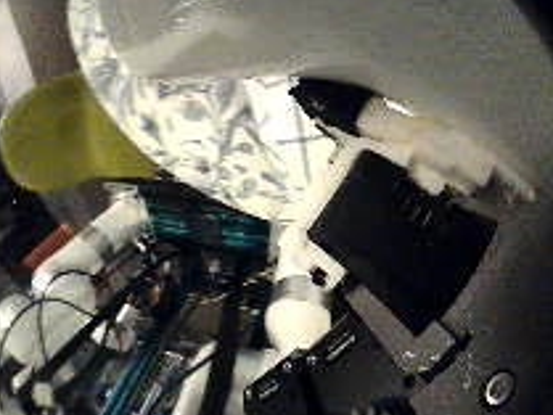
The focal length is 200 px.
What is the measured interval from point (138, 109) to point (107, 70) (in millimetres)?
102

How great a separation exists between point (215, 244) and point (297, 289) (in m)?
0.27

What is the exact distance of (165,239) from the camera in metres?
0.51

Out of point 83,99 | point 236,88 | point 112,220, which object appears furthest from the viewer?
point 83,99

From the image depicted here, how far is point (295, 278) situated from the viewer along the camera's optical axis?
0.30m

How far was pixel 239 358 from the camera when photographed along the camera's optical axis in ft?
0.67

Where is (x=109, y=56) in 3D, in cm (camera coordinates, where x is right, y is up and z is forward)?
(-25.3, 25.5, 20.6)

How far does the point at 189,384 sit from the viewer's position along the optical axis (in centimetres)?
15.5

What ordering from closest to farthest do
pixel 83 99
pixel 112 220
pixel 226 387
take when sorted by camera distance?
pixel 226 387 < pixel 112 220 < pixel 83 99

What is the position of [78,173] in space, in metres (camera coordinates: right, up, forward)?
(-0.824, 0.164, 0.592)

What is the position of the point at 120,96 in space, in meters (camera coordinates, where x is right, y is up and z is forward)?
(-0.246, 0.191, 0.244)

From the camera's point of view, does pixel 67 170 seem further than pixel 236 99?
Yes

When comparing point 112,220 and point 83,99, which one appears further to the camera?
point 83,99

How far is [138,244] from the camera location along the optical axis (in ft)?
1.59

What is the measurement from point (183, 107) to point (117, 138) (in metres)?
0.77

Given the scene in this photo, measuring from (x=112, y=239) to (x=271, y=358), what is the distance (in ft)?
1.37

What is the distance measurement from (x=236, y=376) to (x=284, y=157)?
249 millimetres

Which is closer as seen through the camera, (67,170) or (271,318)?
(271,318)

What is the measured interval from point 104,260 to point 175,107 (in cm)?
36.7

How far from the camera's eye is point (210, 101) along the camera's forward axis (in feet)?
0.80

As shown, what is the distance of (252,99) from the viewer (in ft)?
0.65

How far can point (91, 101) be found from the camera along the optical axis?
54.6 cm

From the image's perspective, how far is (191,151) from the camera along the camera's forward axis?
28.6 centimetres
